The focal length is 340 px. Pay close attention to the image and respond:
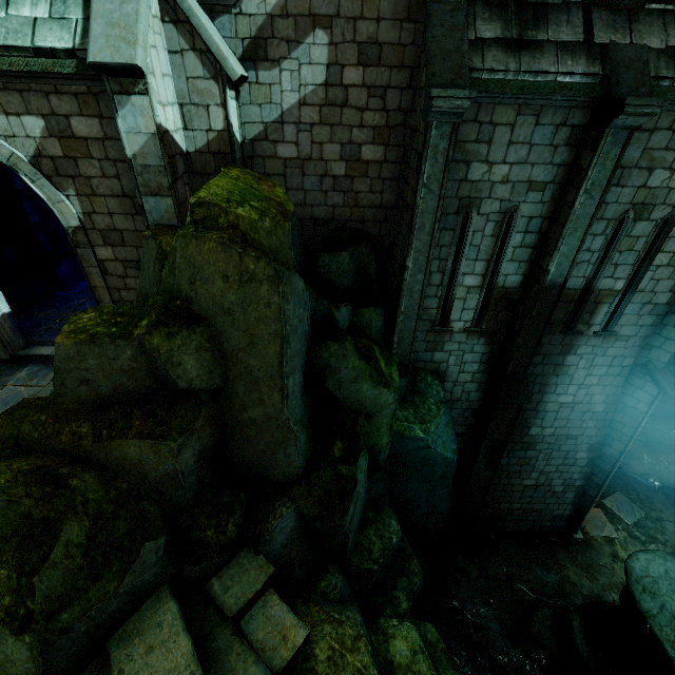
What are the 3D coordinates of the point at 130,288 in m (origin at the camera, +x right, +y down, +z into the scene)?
(-4.76, -1.13, 7.75)

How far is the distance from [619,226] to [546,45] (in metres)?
4.06

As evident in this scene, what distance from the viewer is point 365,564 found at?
6.61 meters

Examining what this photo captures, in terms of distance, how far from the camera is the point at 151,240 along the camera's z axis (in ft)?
18.8

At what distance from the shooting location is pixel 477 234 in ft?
24.5

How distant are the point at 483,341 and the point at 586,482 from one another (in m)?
7.41

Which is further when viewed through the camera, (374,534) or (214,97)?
(374,534)

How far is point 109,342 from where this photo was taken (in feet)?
14.9

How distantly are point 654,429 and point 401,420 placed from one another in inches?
548

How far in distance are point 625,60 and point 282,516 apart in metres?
9.53

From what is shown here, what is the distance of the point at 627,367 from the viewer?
9.59 metres

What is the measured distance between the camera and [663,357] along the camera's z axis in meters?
8.96

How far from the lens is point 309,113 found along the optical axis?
23.0 ft

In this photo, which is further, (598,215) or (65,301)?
(65,301)

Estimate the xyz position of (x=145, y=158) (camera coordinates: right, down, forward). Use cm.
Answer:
(-340, -316, 596)

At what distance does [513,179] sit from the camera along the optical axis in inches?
269

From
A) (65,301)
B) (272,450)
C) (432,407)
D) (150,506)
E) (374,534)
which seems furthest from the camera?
(65,301)

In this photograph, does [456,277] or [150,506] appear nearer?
[150,506]

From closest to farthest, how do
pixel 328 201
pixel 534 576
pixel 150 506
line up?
pixel 150 506 < pixel 328 201 < pixel 534 576

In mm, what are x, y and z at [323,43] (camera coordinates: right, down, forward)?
(-270, -5569, 6398)

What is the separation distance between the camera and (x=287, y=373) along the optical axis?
515cm

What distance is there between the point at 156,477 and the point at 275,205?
15.3ft

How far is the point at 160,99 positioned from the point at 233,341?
4408mm
